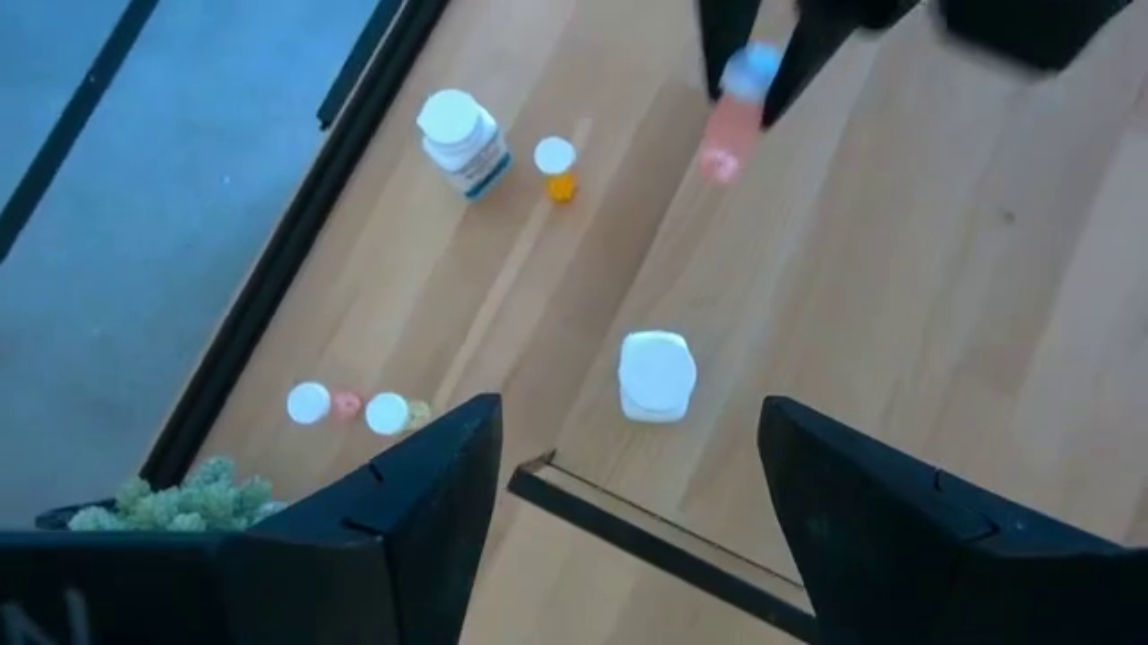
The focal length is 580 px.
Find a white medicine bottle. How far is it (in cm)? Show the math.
Pixel: (463, 142)
Opposite edges: (436, 162), (492, 117)
Apparent span = sqrt((492 - 436)^2 + (162 - 117)^2) = 72 px
Actual span ≈ 4.9 cm
Depth = focal length * actual span / apparent span = 580 * 4.9 / 72 = 39.5 cm
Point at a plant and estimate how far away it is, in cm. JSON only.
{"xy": [205, 504], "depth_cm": 32.5}
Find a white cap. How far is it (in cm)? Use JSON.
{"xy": [309, 400], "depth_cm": 37.9}
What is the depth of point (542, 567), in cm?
41.3
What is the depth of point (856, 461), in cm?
7.6
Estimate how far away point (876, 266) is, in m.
0.386
